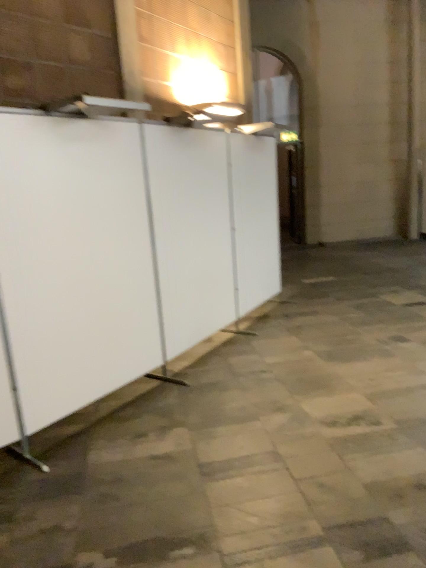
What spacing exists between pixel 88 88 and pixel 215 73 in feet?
6.34

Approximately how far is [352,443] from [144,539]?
126 centimetres

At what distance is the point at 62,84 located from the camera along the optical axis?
124 inches

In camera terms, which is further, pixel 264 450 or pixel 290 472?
pixel 264 450

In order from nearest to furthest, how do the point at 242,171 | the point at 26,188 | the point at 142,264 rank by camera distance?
the point at 26,188 → the point at 142,264 → the point at 242,171

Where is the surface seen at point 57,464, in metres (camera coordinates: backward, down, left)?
(-2.70, 1.03, 0.89)

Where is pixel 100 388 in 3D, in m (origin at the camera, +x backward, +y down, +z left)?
(-3.20, 0.71, 0.77)

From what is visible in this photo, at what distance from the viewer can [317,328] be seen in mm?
4629

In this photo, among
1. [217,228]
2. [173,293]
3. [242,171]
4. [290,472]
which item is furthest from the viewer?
[242,171]

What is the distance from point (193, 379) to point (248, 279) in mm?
1564

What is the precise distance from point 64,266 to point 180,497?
1.49 metres

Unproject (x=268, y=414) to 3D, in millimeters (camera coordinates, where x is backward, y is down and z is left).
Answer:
(-3072, 857, -353)

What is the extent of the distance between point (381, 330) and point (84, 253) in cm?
283

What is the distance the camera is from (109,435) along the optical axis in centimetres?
298

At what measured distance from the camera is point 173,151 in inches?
147

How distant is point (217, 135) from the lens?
14.2ft

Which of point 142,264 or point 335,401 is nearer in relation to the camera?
point 335,401

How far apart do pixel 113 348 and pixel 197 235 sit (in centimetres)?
128

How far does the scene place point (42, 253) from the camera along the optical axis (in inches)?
109

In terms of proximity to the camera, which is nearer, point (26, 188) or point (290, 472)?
point (290, 472)

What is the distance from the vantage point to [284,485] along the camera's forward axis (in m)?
2.36

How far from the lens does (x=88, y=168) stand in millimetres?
3006

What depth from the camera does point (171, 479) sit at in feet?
8.13
